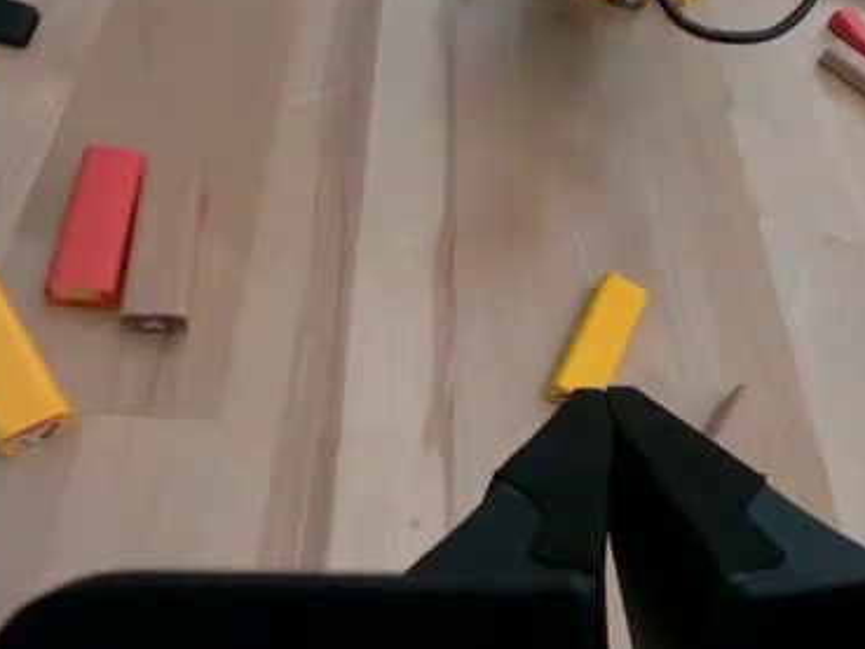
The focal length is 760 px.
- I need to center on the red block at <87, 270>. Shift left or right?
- Left
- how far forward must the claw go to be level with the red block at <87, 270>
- 18.3 cm
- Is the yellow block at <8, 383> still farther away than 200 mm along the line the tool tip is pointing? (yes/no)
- No
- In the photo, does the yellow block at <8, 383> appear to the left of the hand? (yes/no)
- Yes
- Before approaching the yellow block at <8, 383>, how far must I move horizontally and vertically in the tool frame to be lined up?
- Left: 19.6 cm; down: 6.9 cm
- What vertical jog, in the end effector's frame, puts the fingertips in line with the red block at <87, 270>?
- Down: 4.4 cm
